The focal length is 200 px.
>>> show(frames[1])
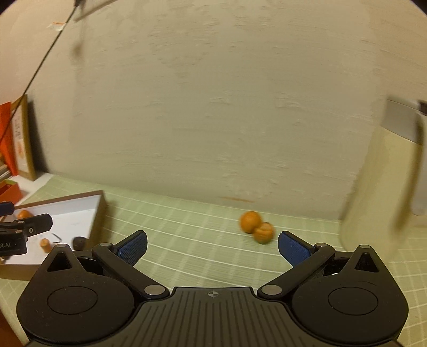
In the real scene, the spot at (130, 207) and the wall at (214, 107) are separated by 27.4 cm, point to point.
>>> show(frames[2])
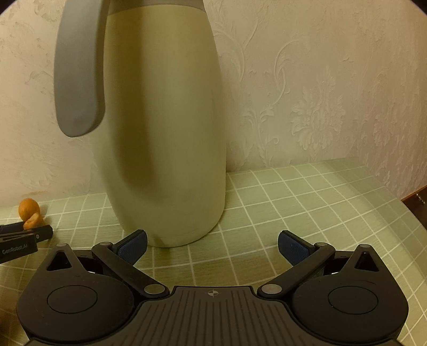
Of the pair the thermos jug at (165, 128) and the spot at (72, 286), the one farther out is the thermos jug at (165, 128).
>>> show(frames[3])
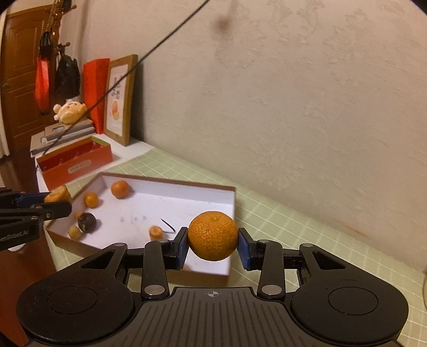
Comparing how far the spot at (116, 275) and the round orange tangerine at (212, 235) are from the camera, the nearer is the spot at (116, 275).
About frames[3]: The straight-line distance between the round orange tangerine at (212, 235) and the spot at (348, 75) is 35.8 cm.
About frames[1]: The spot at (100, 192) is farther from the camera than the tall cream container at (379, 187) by 19.3 cm.
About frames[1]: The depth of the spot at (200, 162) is 40.7 cm.
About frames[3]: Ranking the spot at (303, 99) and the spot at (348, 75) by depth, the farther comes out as the spot at (303, 99).
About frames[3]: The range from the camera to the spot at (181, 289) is 5.9 cm.
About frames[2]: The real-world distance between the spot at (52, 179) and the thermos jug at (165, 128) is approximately 28.6 cm.
